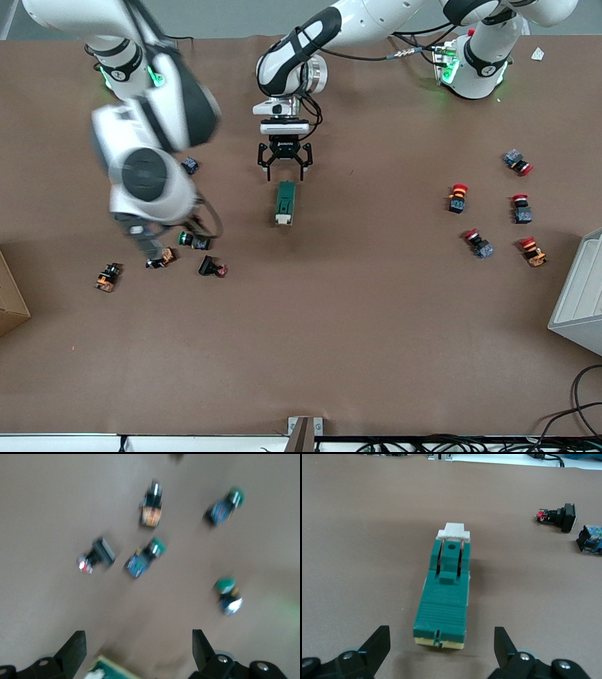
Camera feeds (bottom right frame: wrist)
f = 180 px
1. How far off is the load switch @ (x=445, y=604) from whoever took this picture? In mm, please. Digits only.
165
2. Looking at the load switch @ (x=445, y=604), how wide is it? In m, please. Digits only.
0.045
